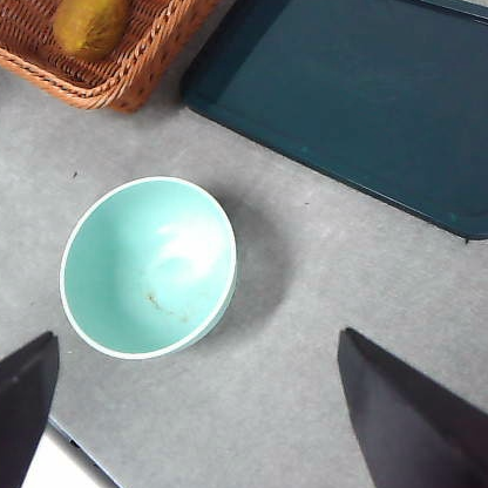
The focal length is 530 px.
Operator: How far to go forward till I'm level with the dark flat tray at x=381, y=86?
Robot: Roughly 0.291 meters.
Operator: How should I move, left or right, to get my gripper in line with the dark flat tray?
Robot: Right.
